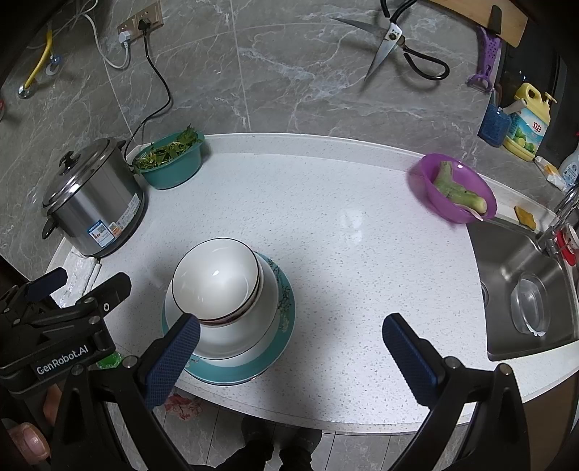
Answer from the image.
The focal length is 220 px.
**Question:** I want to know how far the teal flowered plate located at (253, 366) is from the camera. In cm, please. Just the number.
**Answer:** 22.7

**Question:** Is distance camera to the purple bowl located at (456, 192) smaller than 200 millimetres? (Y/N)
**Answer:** N.

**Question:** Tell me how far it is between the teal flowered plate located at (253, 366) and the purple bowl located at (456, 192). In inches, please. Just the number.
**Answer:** 19.3

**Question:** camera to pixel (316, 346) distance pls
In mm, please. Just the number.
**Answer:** 262

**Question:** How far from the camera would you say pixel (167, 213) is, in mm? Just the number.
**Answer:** 427

